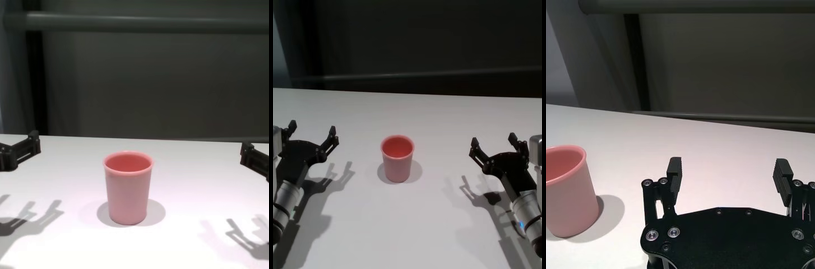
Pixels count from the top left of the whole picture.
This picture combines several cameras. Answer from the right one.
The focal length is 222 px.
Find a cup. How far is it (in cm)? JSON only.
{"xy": [560, 189], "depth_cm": 20.4}
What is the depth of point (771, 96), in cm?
91.6
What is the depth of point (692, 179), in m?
0.319
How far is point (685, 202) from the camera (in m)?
0.281
